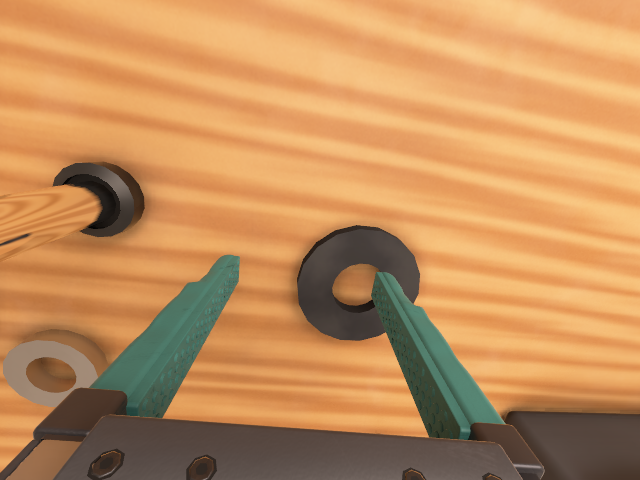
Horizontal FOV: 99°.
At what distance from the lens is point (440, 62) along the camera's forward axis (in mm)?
165

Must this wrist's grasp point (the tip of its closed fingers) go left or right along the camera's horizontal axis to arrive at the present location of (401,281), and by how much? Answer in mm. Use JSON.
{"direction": "right", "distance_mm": 67}

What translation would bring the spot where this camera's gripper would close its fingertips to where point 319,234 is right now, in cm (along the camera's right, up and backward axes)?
(0.7, 2.6, -2.6)

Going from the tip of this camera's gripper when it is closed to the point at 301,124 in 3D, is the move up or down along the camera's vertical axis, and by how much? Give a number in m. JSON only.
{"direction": "up", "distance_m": 0.093}

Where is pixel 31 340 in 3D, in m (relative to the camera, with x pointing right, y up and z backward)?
(-0.195, -0.068, -0.186)

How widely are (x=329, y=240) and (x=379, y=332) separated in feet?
0.281

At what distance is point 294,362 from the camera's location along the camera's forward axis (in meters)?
0.226

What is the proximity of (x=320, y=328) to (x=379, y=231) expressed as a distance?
8.4 cm

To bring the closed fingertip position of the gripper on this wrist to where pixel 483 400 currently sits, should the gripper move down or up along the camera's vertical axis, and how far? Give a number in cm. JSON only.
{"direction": "down", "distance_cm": 2.5}

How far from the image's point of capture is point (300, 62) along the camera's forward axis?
15.8 cm

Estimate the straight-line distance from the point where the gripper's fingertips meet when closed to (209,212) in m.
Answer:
0.077

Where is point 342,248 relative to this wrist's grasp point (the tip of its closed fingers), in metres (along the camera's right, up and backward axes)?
(0.023, 0.016, -0.020)

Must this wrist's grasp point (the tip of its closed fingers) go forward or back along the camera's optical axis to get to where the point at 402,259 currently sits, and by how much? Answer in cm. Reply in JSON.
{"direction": "forward", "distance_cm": 2.7}

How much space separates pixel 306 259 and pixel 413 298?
0.282ft

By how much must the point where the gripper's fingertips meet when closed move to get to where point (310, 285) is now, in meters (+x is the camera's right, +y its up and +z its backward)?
(0.001, -0.010, -0.027)

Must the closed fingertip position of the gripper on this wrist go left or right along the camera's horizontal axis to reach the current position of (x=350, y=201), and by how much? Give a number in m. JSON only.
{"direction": "right", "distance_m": 0.028}

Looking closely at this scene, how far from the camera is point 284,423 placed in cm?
24.6

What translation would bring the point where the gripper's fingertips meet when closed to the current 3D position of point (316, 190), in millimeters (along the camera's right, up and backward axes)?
(5, 55, -16)

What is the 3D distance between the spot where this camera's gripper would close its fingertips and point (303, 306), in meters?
0.041

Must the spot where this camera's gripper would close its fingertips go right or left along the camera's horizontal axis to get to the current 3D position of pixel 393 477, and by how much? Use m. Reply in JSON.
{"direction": "right", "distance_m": 0.021}
